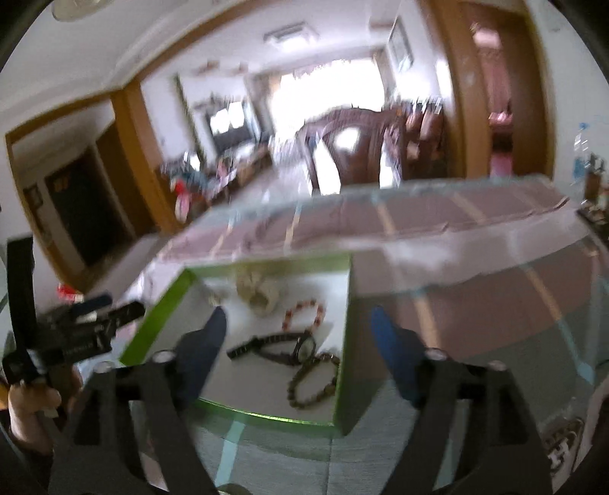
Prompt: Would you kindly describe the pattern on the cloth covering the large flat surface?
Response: The cloth has a pattern of wide checks and stripes.

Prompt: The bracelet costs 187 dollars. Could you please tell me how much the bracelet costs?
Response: 187 dollars

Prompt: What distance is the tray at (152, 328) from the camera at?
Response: 27.6 cm

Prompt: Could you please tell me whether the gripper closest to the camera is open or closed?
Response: The gripper is open, with a wide gap between its two fingers.

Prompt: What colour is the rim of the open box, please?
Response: The rim of the box is green.

